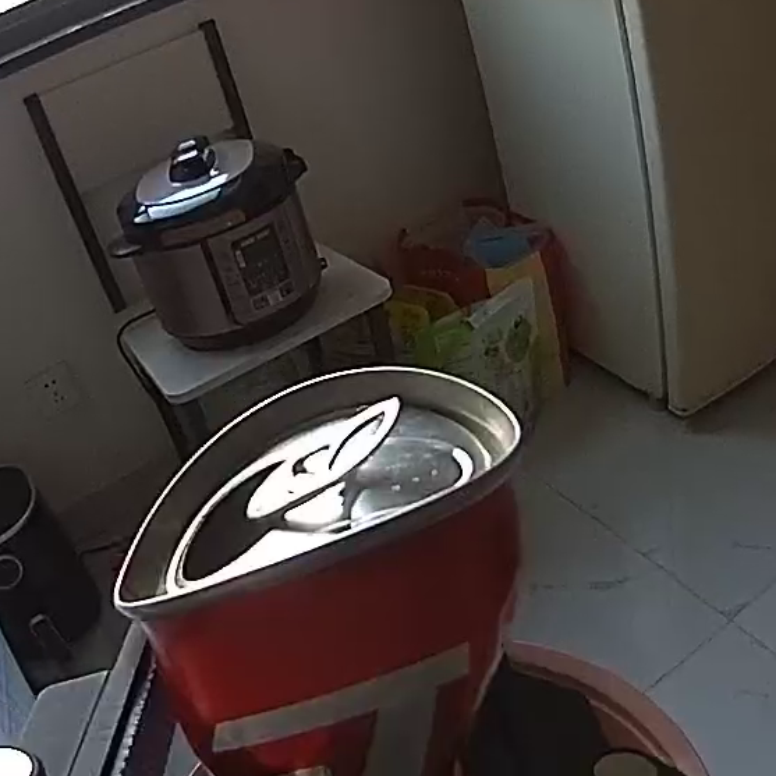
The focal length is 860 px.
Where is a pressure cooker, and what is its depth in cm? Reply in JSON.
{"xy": [215, 233], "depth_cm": 118.2}
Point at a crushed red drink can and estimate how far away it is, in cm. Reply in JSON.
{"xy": [323, 573], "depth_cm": 7.8}
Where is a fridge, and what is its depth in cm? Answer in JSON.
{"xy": [656, 89], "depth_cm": 113.9}
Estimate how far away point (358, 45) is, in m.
1.57
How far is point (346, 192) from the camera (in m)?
1.69
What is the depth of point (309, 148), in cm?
161.9
